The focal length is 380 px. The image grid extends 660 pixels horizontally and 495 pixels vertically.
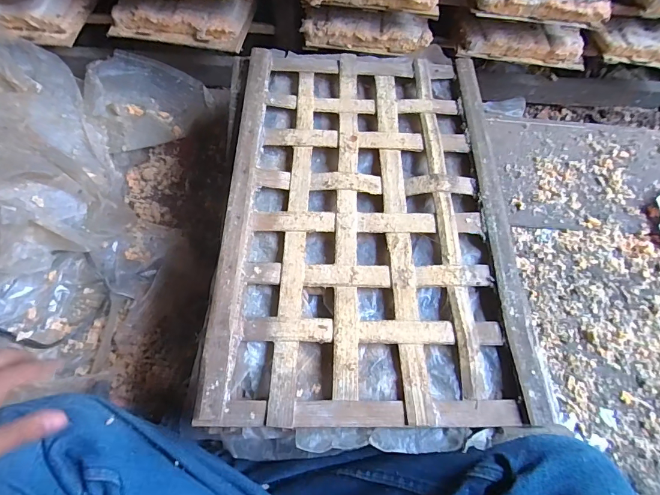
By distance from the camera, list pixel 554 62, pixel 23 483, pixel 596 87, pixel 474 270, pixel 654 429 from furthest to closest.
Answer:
pixel 596 87
pixel 554 62
pixel 654 429
pixel 474 270
pixel 23 483

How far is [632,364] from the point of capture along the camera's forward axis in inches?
22.61

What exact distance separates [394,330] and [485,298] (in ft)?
0.375

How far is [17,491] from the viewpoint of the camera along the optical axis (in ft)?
1.012

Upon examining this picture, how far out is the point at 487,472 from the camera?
327mm

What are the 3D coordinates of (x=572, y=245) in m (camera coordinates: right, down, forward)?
(0.427, -0.003, 0.670)

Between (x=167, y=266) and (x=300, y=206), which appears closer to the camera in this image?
(x=300, y=206)

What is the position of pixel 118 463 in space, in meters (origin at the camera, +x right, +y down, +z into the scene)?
(-0.189, 0.193, 0.340)

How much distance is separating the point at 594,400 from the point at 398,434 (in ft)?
1.169

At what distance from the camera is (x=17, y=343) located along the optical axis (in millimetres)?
503

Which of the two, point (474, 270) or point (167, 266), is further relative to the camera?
point (167, 266)

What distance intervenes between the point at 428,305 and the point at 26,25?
2.524 ft

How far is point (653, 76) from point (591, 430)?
2.544 feet

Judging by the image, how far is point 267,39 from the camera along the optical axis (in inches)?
27.85

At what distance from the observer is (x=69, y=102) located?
66.1 centimetres

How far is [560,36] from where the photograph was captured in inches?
26.37

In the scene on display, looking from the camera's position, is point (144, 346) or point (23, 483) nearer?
point (23, 483)

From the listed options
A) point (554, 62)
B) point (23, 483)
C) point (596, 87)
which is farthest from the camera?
point (596, 87)

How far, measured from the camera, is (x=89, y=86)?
67.0 cm

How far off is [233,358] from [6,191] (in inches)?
16.72

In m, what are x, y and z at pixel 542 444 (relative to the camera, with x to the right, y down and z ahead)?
(0.187, 0.173, 0.336)

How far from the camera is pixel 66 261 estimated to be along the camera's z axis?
574 millimetres

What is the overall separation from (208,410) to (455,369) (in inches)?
9.65
